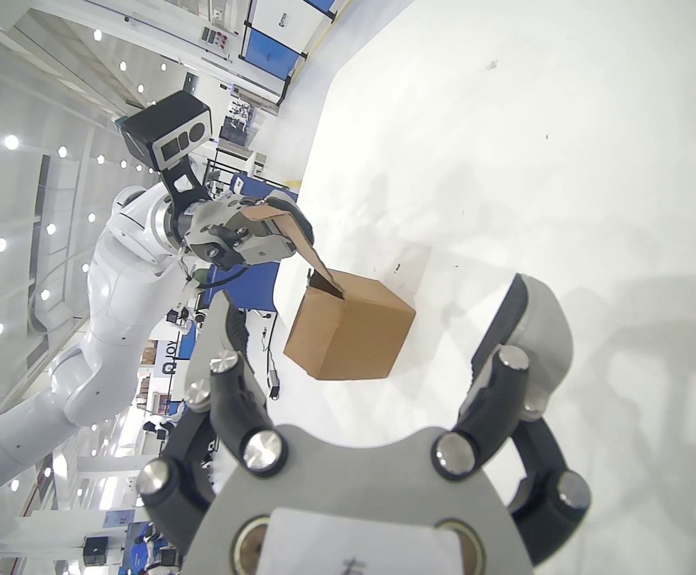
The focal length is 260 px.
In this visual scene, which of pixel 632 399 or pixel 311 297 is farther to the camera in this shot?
pixel 311 297

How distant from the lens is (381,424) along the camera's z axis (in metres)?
0.261

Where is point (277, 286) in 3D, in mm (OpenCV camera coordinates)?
(-204, 27, 657)

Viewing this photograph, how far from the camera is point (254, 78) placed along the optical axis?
4.640m

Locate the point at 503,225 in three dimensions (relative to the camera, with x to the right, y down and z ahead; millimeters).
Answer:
(110, -38, 198)

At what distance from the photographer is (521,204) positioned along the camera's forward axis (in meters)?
0.191

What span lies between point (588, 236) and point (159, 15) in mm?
5937

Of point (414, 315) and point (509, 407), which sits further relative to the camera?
point (414, 315)

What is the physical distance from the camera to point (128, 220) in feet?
0.976

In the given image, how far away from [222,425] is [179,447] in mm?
15

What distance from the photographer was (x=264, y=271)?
128.4 cm

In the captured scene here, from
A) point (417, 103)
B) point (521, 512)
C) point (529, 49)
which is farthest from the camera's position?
point (417, 103)

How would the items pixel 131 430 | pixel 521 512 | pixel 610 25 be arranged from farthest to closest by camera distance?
pixel 131 430 > pixel 610 25 > pixel 521 512

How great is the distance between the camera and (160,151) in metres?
0.202

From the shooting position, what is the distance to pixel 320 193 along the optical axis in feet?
1.806

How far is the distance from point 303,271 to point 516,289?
465 millimetres

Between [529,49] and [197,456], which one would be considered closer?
[197,456]

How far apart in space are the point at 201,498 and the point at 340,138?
1.867ft

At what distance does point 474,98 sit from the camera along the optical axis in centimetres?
24.9

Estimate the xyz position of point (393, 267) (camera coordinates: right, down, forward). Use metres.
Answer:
(0.040, -0.009, 0.296)

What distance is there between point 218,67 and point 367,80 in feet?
17.866

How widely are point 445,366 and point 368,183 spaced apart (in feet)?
0.908

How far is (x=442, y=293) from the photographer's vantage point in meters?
0.232
